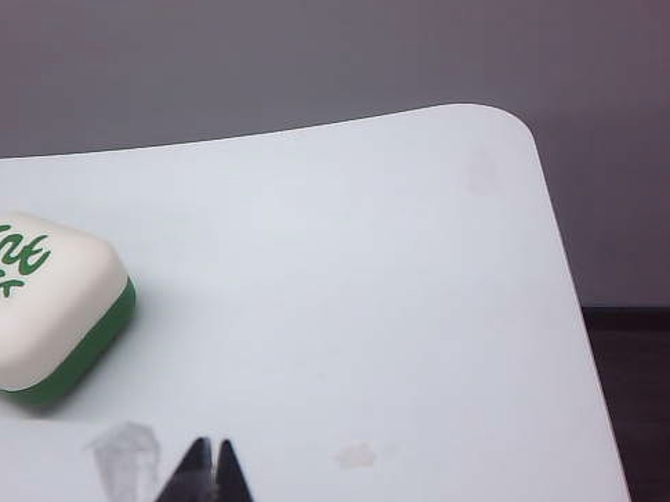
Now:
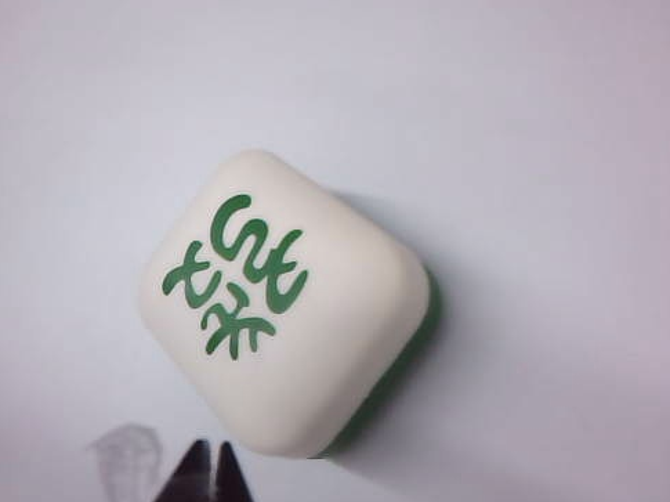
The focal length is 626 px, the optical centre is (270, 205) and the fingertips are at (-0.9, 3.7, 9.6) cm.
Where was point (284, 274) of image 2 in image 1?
[33, 255]
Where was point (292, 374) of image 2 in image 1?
[34, 305]
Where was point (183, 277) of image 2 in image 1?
out of view
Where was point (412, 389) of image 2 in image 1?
[114, 359]
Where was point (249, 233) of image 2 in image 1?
[7, 241]
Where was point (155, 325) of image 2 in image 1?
out of view
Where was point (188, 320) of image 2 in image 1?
out of view
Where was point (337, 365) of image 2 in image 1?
[66, 299]
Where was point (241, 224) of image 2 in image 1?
[1, 238]
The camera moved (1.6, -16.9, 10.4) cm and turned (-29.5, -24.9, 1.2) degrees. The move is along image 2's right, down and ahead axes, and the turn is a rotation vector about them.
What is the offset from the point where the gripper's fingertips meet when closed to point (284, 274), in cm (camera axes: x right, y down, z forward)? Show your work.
In image 1: (33, 255)
Lens distortion: small
Without the rotation = (33, 255) rotated by (29.5, 24.9, -1.2) degrees = (311, -81)
Shift in y = -81 - 274 = -355 px
Pixels from centre = -81 - 205 = -286 px
Depth = (focal length * move down - pixels from centre * move ahead) / shift = (626 * (-16.9) - (-286) * 10.4) / (-355) = (-10579.4 - (-2974.4)) / (-355) = -7605 / (-355) = 21.4 cm
Right of the camera = (x - centre x) * depth / focal length = (284 - 270) * 21.4 / 626 = 0.5 cm
Down from the camera = (y - centre y) * depth / focal length = (274 - 205) * 21.4 / 626 = 2.4 cm
Offset = (right, down, depth) - fingertips = (0.5, 2.4, 21.4) - (-0.9, 3.7, 9.6) = (1.4, -1.3, 11.8) cm
Would the fingertips close on that exact spot? no
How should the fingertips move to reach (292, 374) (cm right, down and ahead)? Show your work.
In image 1: (34, 305)
Lens distortion: small
Without the rotation = (34, 305) rotated by (29.5, 24.9, -1.2) degrees = (316, -27)
Shift in y = -27 - 374 = -401 px
Pixels from centre = -27 - 205 = -232 px
Depth = (focal length * move down - pixels from centre * move ahead) / shift = (626 * (-16.9) - (-232) * 10.4) / (-401) = (-10579.4 - (-2412.8)) / (-401) = -8166.6 / (-401) = 20.4 cm
Right of the camera = (x - centre x) * depth / focal length = (292 - 270) * 20.4 / 626 = 0.7 cm
Down from the camera = (y - centre y) * depth / focal length = (374 - 205) * 20.4 / 626 = 5.5 cm
Offset = (right, down, depth) - fingertips = (0.7, 5.5, 20.4) - (-0.9, 3.7, 9.6) = (1.6, 1.8, 10.8) cm
Would the fingertips close on that exact spot? no
